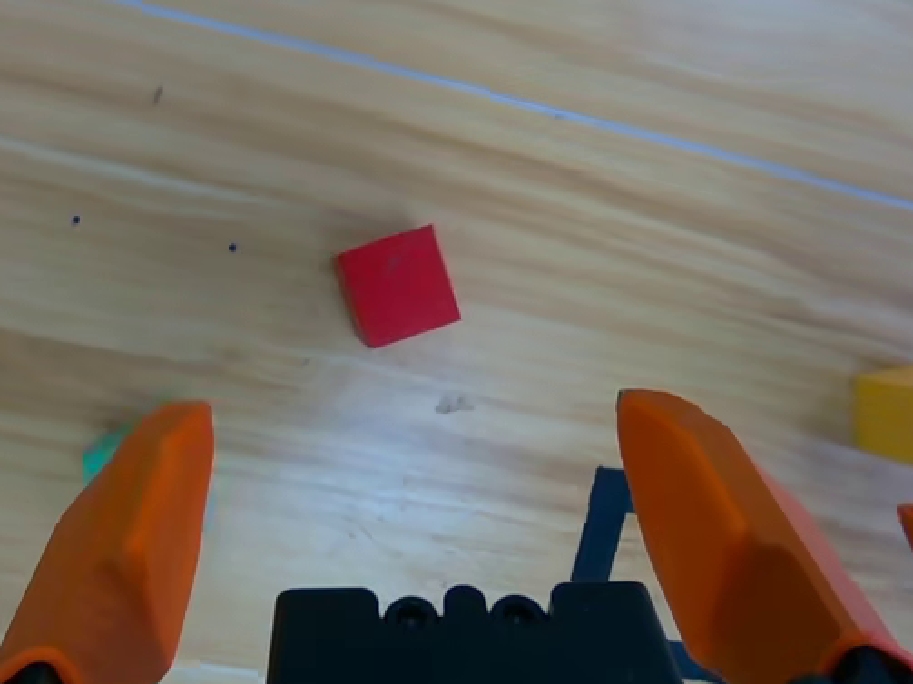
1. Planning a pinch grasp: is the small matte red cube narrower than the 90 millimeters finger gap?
Yes.
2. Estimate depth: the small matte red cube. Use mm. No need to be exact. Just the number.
281
